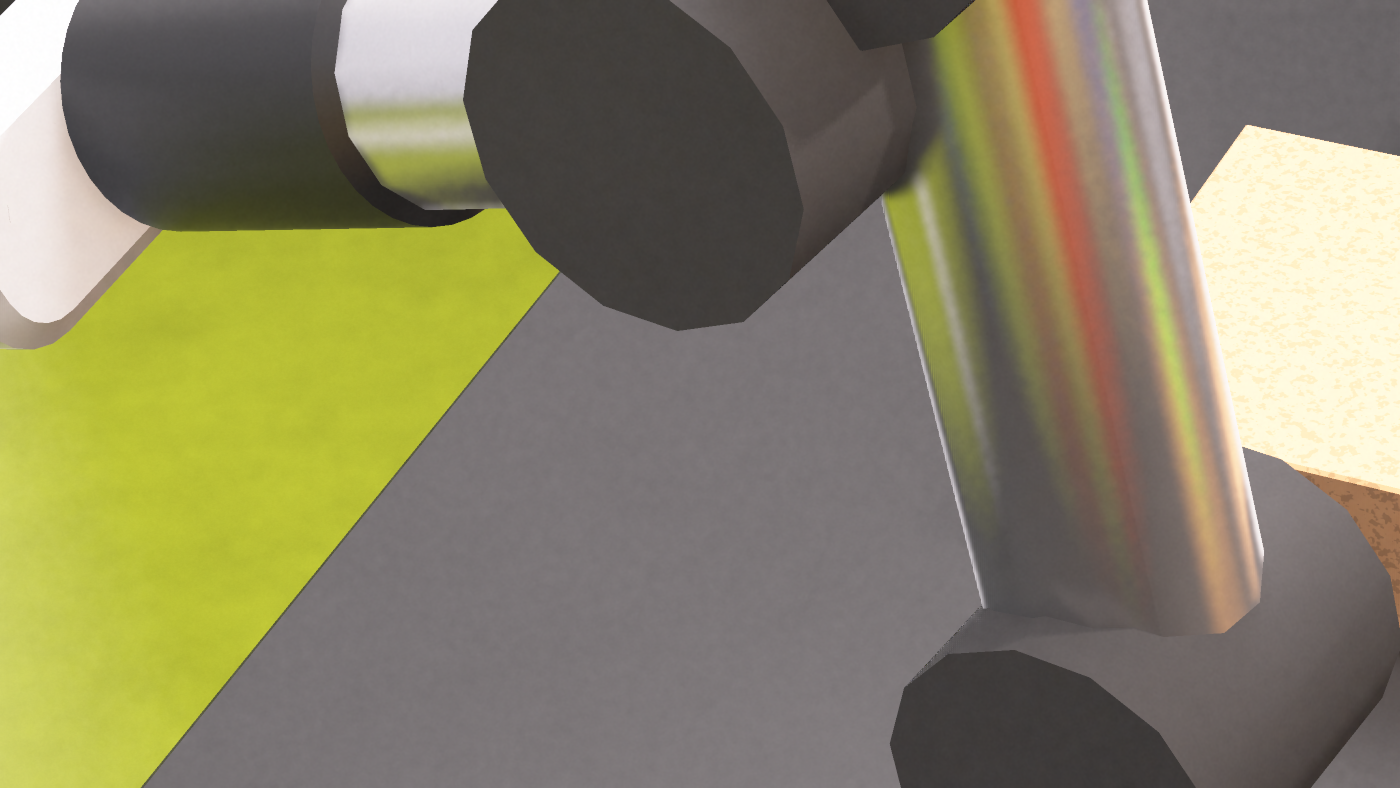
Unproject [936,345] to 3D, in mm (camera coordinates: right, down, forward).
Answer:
(37, -8, 660)

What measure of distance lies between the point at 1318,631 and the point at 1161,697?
0.040 meters

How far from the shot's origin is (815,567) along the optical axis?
92.1 centimetres

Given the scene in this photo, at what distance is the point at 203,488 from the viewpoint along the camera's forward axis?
82.94 inches

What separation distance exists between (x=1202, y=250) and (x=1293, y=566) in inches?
10.38

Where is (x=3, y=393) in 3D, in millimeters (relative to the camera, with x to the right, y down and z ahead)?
(-360, 0, 2184)

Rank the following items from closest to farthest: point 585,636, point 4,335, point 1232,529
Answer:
point 1232,529 → point 4,335 → point 585,636

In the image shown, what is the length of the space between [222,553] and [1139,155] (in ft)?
4.780

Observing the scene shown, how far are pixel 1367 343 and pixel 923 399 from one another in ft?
0.358

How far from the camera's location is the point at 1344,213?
95.7cm

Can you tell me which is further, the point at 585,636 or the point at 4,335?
the point at 585,636

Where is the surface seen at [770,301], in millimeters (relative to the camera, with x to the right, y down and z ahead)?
(17, -22, 1005)

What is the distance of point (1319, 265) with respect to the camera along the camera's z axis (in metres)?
0.940

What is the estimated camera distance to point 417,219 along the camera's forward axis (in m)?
0.696

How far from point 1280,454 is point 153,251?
4.808 ft

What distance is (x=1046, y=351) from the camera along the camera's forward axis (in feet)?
2.126

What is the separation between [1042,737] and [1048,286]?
7.8cm

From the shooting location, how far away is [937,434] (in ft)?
3.144

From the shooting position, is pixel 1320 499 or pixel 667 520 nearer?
pixel 1320 499

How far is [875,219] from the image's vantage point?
1.032 metres

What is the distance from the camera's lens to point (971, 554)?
2.261 ft

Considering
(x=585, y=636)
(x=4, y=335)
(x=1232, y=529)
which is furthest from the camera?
(x=585, y=636)

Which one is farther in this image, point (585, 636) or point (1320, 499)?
point (585, 636)
